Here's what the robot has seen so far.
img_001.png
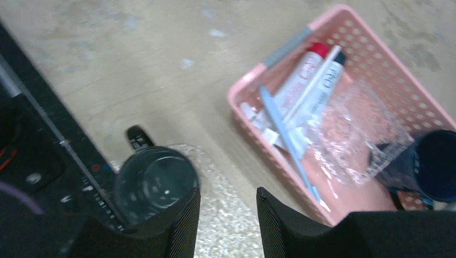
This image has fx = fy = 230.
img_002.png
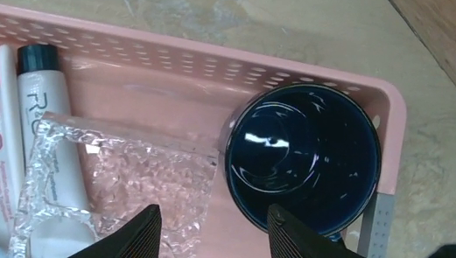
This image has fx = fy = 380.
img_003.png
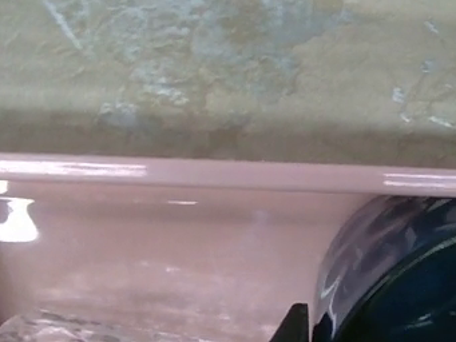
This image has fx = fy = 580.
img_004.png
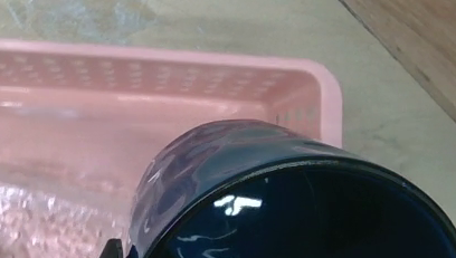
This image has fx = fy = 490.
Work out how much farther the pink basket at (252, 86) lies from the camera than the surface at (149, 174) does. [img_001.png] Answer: Roughly 51mm.
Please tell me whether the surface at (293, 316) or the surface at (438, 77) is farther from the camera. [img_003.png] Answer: Farther: the surface at (438, 77)
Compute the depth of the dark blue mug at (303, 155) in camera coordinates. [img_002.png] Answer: Close to 279mm.
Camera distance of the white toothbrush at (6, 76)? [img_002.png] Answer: The depth is 242mm.
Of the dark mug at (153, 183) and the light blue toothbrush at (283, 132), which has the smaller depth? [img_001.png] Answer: The dark mug is the nearer one.
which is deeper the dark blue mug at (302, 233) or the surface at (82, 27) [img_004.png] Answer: It would be the surface at (82, 27).
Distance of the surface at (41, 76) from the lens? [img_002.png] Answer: Its depth is about 252mm.
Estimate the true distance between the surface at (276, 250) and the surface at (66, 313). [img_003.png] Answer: About 75mm.
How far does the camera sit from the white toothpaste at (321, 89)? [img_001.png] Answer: About 341mm from the camera.
